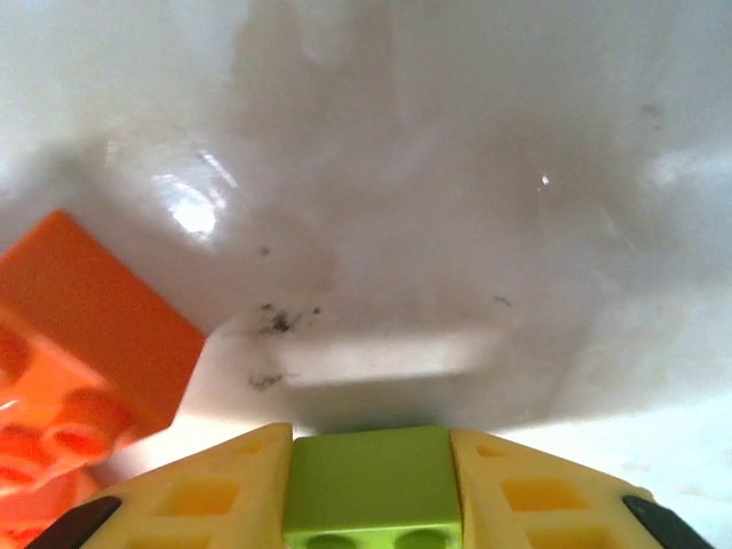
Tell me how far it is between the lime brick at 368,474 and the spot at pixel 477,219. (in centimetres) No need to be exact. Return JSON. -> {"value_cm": 5}
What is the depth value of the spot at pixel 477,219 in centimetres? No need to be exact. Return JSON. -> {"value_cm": 7}
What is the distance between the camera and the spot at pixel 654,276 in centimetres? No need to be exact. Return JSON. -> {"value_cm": 7}
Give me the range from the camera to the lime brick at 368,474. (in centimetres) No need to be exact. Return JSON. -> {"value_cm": 8}
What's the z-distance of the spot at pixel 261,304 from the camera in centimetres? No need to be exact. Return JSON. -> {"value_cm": 8}
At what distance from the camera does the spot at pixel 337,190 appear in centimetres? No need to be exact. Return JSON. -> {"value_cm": 6}
